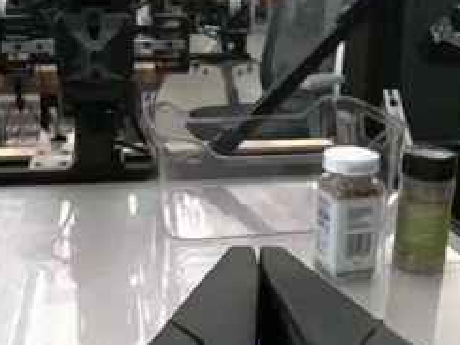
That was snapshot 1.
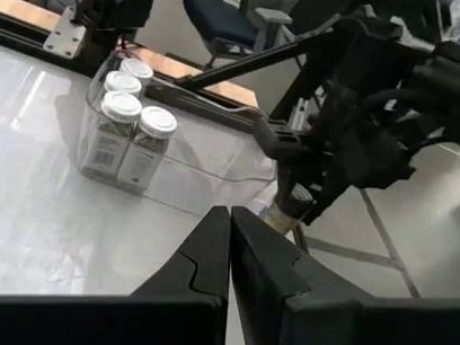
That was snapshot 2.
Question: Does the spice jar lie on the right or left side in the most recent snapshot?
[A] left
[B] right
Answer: [A] left

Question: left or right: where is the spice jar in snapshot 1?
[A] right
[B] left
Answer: [A] right

